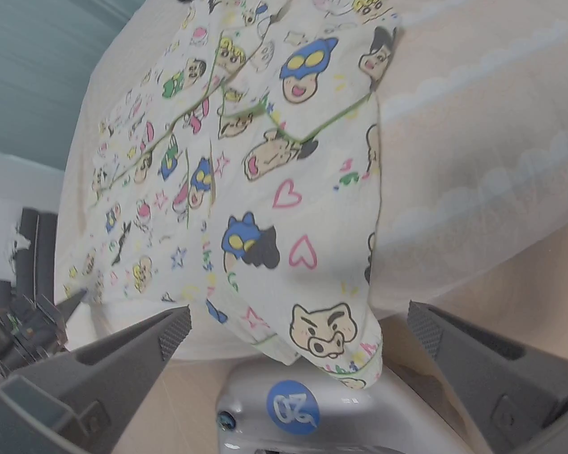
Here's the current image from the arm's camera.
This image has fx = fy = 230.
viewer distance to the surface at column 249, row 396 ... 379 mm
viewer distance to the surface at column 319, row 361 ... 154 mm
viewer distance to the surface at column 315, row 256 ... 150 mm
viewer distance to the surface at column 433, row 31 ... 124 mm
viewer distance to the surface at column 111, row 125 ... 432 mm
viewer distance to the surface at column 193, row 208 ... 218 mm
